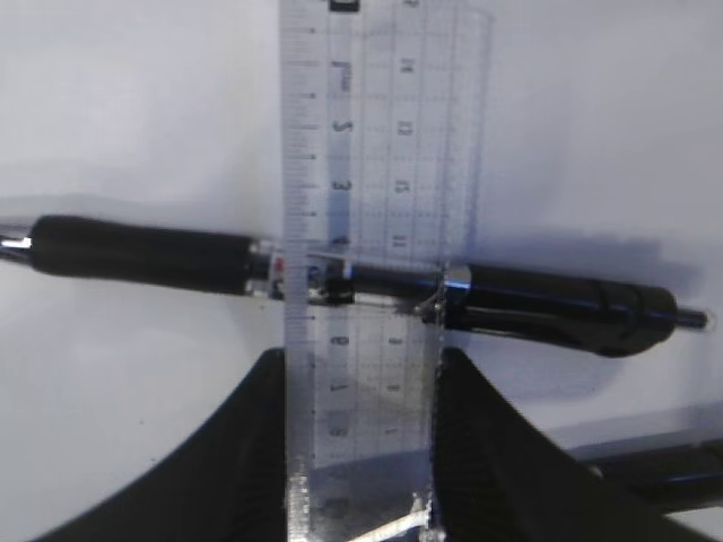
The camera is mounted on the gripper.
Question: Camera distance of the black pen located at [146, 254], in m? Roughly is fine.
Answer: Around 0.10 meters.

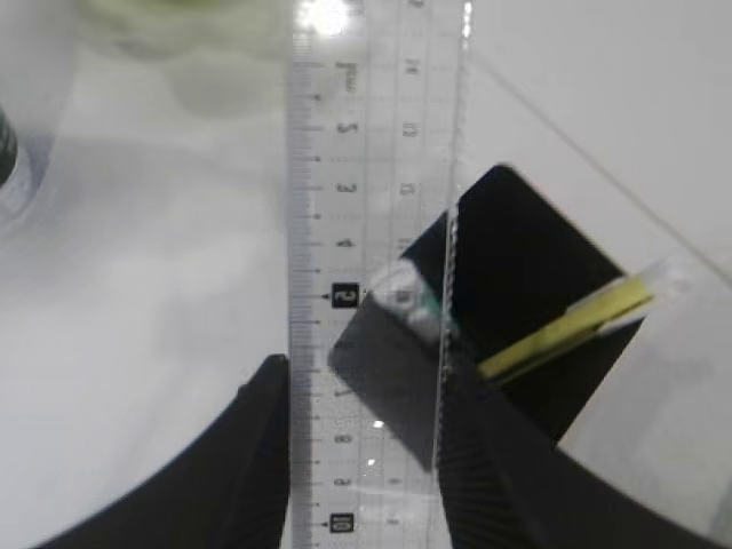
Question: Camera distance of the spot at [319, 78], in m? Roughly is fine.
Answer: Around 0.10 meters.

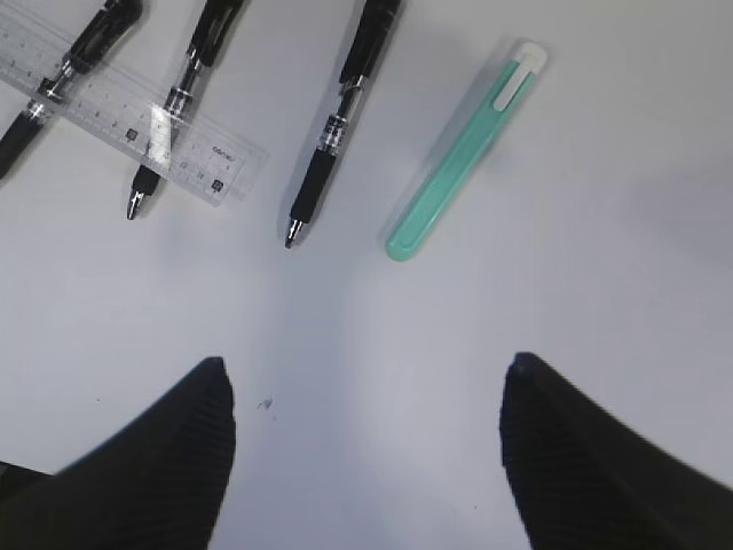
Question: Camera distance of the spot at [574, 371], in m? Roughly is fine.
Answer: Around 0.30 meters.

